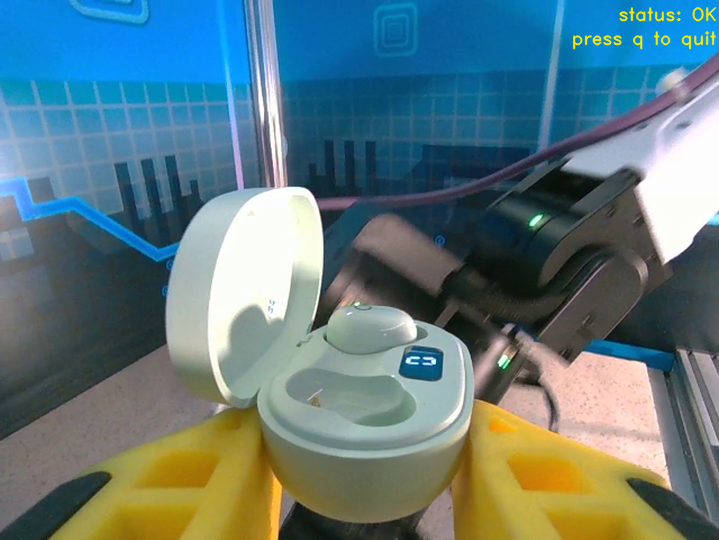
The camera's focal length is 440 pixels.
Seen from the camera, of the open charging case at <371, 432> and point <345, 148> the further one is point <345, 148>.
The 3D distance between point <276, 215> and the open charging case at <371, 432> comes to 0.054 m.
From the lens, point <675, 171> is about 0.195 m away.
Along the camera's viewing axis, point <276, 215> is 0.100 m out.
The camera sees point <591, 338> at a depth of 0.198 m.
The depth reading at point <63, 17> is 0.522 m.
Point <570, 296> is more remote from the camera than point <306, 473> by 0.119 m.
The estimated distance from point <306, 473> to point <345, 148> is 0.786 m.
